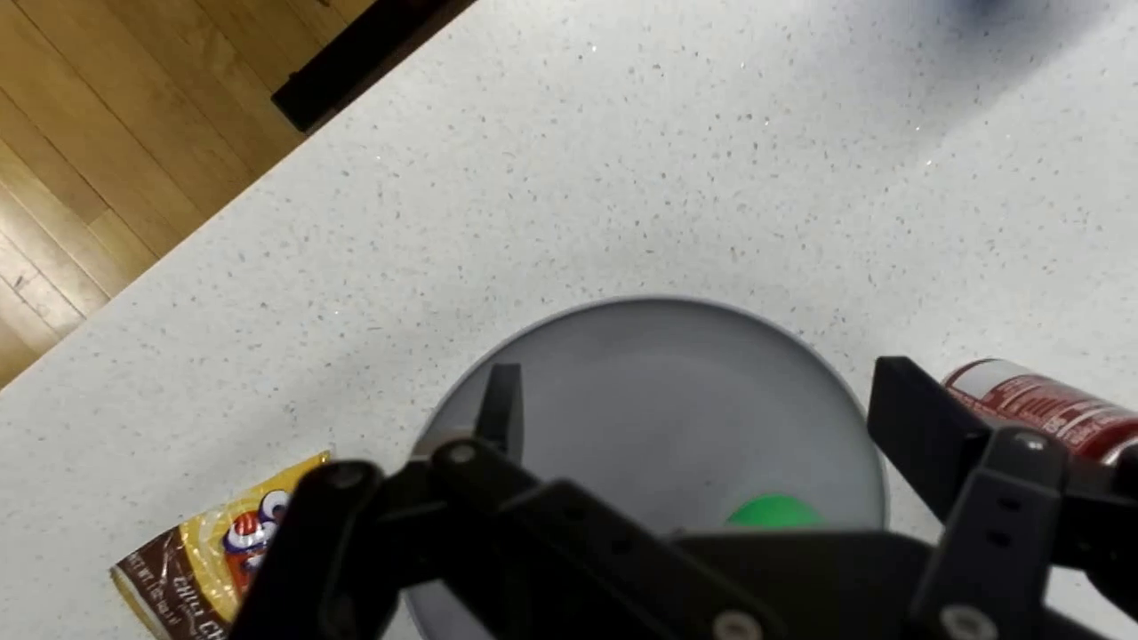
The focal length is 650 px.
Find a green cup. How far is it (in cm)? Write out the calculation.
Pixel: (776, 513)
Edge pixels: (733, 512), (816, 512)
Size in pixels = 816 - 733 = 83 px
True size: about 4.6 cm
Distance from the camera = focal length * true size / size in pixels = 650 * 4.6 / 83 = 36.0 cm
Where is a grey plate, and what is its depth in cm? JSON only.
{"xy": [641, 400], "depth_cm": 34.4}
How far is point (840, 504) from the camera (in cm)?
36.0
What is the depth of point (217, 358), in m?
0.331
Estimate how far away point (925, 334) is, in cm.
34.9
